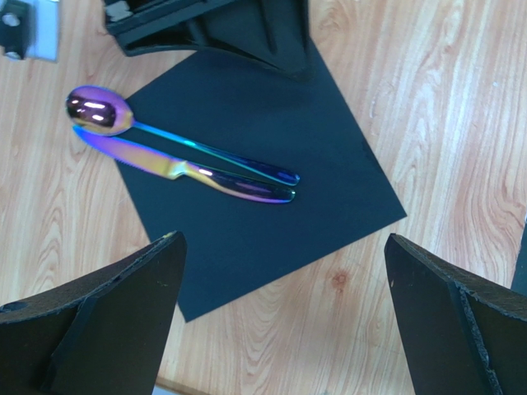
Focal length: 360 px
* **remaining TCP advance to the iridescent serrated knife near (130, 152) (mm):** 148
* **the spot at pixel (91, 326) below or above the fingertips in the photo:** below
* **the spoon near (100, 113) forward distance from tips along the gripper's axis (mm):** 159
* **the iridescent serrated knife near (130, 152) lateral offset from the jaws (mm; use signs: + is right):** -138
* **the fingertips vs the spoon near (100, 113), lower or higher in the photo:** lower
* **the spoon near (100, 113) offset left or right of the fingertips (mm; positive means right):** -154
